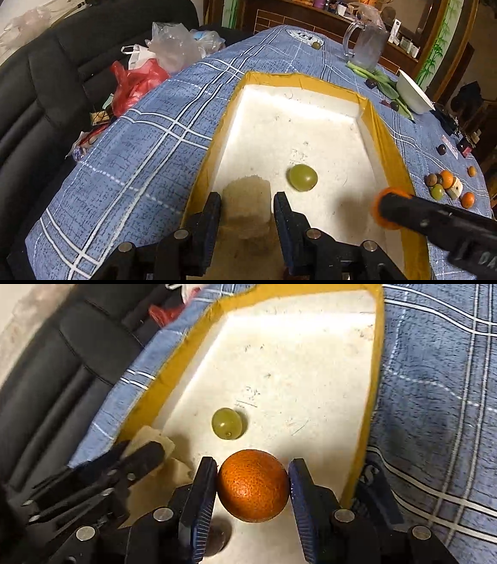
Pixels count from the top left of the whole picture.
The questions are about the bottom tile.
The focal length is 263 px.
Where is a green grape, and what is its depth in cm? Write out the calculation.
Pixel: (227, 423)
Endpoints: (210, 424), (244, 424)
Span in the image = 244 - 210 = 34 px
Real span ≈ 2.7 cm
Distance from the camera = focal length * real span / span in the image = 263 * 2.7 / 34 = 20.9 cm
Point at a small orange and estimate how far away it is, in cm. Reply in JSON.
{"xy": [253, 485], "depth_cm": 10.7}
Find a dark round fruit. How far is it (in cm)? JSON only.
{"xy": [217, 536], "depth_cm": 16.2}
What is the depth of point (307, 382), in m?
0.21
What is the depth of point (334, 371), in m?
0.20
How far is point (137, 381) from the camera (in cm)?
29.9
